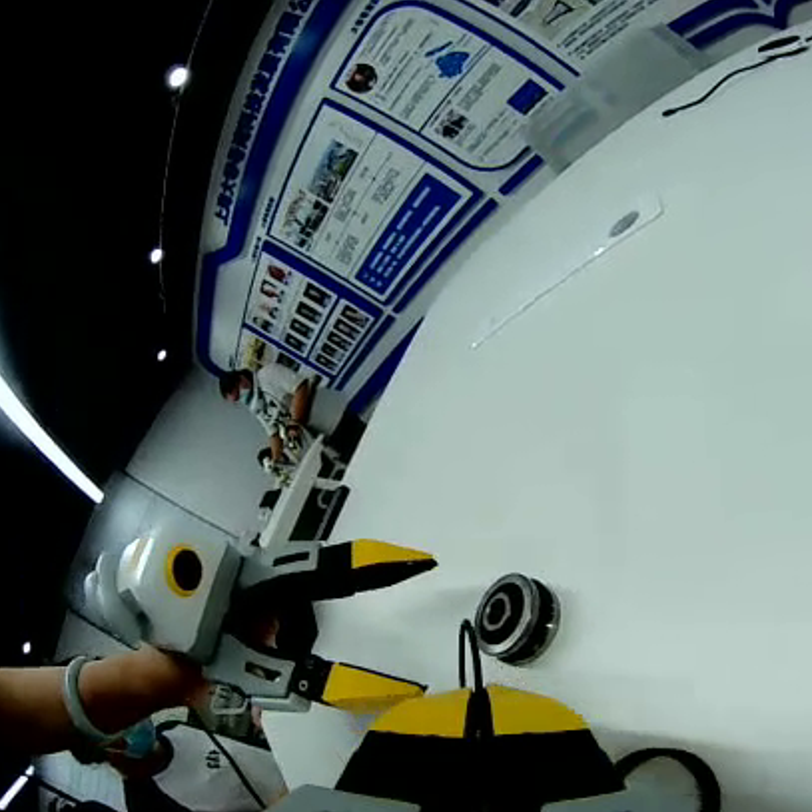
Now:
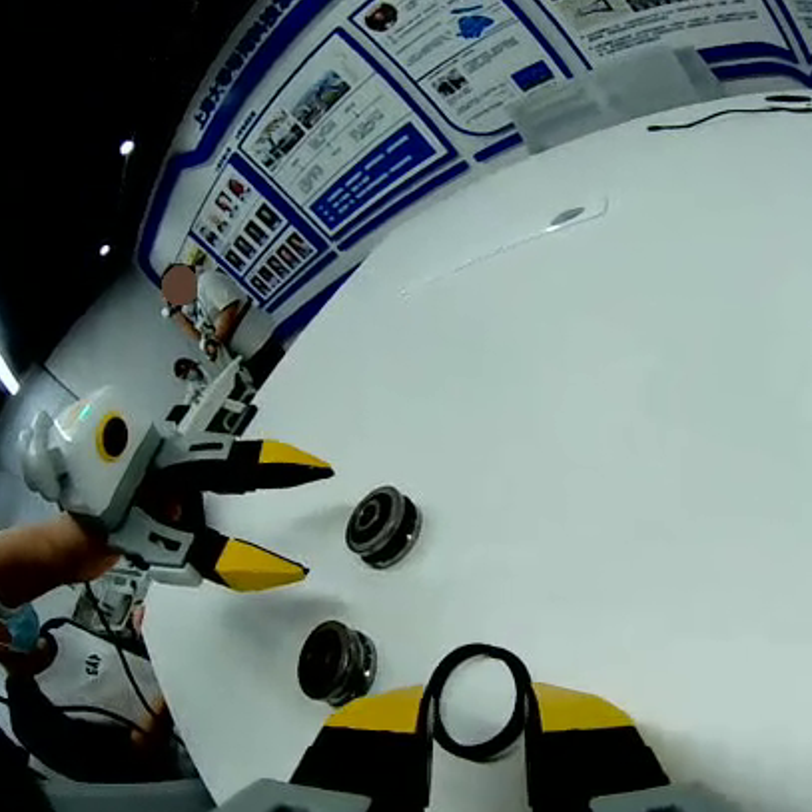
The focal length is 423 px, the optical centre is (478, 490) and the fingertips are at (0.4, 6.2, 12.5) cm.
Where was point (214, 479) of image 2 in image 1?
[308, 591]
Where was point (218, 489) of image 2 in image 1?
[316, 598]
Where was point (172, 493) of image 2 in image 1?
[265, 610]
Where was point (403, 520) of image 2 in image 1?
[540, 612]
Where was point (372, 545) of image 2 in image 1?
[508, 647]
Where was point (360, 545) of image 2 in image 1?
[494, 647]
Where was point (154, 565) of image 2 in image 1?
[255, 696]
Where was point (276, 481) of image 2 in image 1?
[377, 581]
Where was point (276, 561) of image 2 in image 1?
[389, 683]
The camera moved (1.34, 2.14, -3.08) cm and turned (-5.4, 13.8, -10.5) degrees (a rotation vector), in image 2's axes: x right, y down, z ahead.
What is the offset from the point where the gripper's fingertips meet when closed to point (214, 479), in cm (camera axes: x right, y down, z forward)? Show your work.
Same point in image 1: (308, 591)
Lens distortion: too large to triangulate
Estimated depth ≈ 22.9 cm
Right of the camera ≈ -16.6 cm
Down from the camera ≈ -0.7 cm
From the fingertips = (right, down, depth) - fingertips = (-16.6, -0.7, 22.9) - (0.4, 6.2, 12.5) = (-17.0, -6.9, 10.4) cm
Between the fingers? no
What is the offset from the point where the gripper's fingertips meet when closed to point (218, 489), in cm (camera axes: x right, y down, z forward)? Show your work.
Same point in image 1: (316, 598)
Lens distortion: too large to triangulate
Estimated depth ≈ 23.5 cm
Right of the camera ≈ -16.7 cm
Down from the camera ≈ 0.0 cm
From the fingertips = (right, down, depth) - fingertips = (-16.7, 0.0, 23.5) - (0.4, 6.2, 12.5) = (-17.1, -6.2, 11.0) cm
Between the fingers? no
